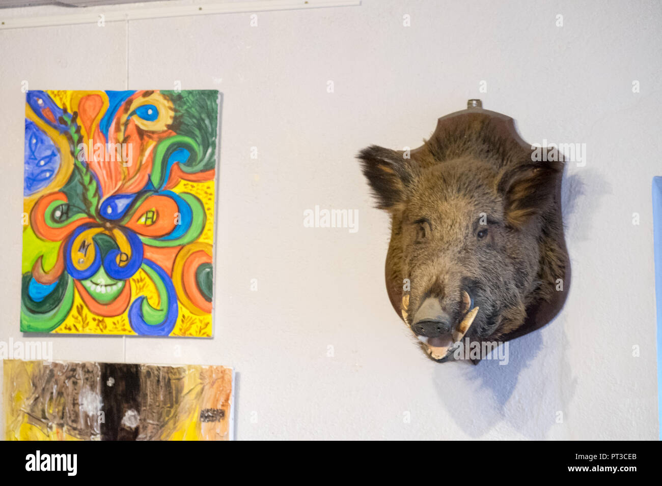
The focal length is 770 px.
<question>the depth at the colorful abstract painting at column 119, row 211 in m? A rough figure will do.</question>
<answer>1.8</answer>
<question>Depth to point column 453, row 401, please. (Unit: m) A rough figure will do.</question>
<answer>1.7</answer>
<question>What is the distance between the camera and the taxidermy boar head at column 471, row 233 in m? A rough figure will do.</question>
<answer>1.6</answer>
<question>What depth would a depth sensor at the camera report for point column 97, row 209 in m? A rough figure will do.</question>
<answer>1.8</answer>
